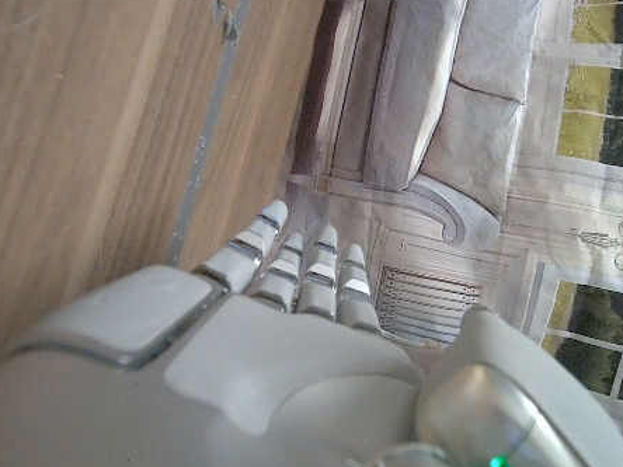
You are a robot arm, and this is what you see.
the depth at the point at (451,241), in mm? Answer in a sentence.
The distance from the camera to the point at (451,241) is 503 millimeters.

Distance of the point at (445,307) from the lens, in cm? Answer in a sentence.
The point at (445,307) appears at a camera distance of 49.2 centimeters.

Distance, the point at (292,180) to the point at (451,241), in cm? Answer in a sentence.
The point at (292,180) and the point at (451,241) sit about 28.5 centimeters from each other.

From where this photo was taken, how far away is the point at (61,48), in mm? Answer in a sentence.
The point at (61,48) appears at a camera distance of 129 millimeters.

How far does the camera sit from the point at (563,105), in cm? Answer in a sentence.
In this image, the depth of the point at (563,105) is roughly 48.0 centimeters.

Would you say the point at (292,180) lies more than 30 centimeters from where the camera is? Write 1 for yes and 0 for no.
1

